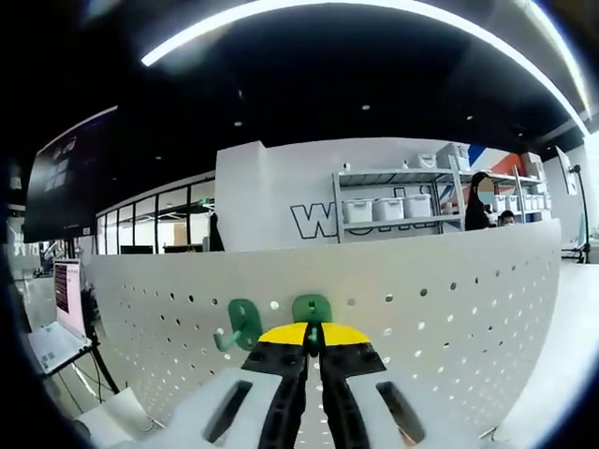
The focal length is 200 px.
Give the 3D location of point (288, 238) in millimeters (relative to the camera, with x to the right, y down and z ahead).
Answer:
(-302, 108, 2624)

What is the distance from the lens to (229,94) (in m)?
1.705

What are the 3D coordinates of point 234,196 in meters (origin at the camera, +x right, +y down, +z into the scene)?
(-1.057, -0.454, 2.550)

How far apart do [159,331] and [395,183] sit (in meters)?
2.766

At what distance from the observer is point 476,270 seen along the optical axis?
0.361ft

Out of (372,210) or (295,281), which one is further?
(372,210)

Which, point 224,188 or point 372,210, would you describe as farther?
point 224,188

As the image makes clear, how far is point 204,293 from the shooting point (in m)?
0.134

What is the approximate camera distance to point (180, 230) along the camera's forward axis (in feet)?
11.283

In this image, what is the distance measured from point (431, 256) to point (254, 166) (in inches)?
108.47

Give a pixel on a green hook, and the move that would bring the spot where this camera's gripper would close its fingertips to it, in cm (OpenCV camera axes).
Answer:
[313,308], offset (-1.0, -0.5, -0.7)

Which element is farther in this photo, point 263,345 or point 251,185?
point 251,185

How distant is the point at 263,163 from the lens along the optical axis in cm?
263.6

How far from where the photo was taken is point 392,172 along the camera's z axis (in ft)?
6.650

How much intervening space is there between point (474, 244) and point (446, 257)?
30mm

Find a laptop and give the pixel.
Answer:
(74, 301)

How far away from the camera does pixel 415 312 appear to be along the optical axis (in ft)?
0.378

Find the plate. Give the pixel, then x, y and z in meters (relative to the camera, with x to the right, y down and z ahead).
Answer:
(449,309), at (0.102, 0.059, 0.112)

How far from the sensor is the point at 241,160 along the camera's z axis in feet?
8.476

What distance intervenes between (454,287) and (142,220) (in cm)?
555.6
